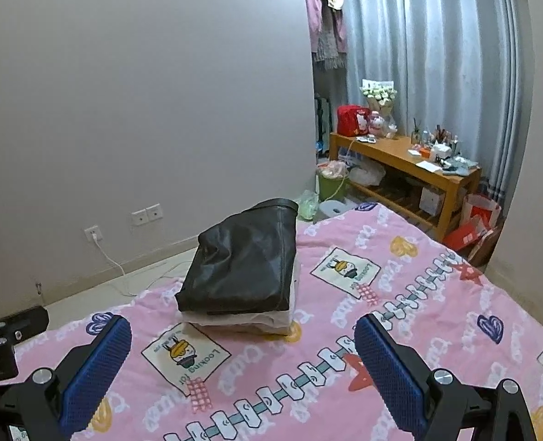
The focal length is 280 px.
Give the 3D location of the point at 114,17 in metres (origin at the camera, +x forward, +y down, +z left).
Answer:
(0.921, -0.965, 0.677)

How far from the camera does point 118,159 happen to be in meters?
1.303

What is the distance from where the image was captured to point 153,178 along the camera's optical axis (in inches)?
57.96

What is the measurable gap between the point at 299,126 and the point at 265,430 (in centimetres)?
172.8

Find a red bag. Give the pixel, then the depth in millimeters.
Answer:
(352,120), 1955 millimeters

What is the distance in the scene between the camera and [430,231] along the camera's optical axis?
1.666 metres

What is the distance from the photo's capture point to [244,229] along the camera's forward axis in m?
0.847

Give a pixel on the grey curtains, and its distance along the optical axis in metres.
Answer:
[430, 49], 1.572 metres

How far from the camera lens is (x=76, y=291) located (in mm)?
1480

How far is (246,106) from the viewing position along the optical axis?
5.131 ft

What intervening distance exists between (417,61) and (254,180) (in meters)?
1.556

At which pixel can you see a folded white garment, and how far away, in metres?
[246,322], 0.665 metres

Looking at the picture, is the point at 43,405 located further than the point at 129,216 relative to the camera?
No

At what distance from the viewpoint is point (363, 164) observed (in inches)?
80.56

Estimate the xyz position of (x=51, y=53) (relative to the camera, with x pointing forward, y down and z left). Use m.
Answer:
(0.830, -0.790, 0.947)

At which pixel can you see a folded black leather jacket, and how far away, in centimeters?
(244, 260), 74.5 centimeters

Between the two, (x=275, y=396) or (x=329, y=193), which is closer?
(x=275, y=396)

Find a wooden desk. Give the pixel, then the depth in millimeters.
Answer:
(407, 164), 1607 millimeters

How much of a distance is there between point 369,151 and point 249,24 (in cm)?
112.1

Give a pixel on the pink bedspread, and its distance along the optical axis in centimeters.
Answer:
[432,324], 66.5 centimeters

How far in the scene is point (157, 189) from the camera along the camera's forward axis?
59.88 inches

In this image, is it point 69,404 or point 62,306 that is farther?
point 62,306

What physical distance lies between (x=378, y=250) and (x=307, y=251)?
250mm
